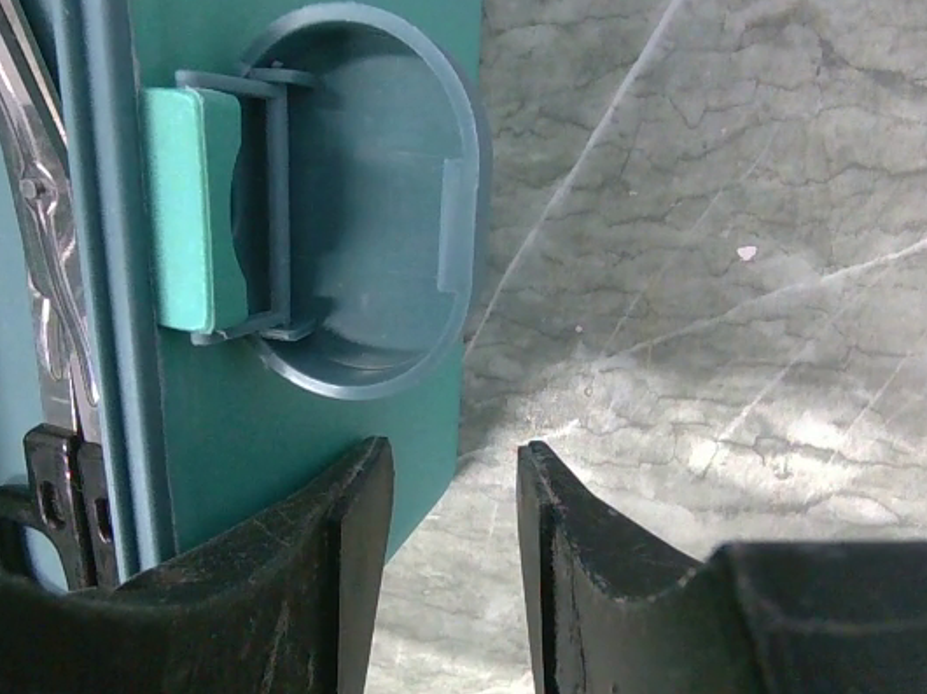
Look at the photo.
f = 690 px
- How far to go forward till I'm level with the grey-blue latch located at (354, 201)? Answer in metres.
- 0.020 metres
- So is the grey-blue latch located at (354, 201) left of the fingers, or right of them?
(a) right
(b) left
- (b)
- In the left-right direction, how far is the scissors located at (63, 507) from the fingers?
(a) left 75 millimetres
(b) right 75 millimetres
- (a)
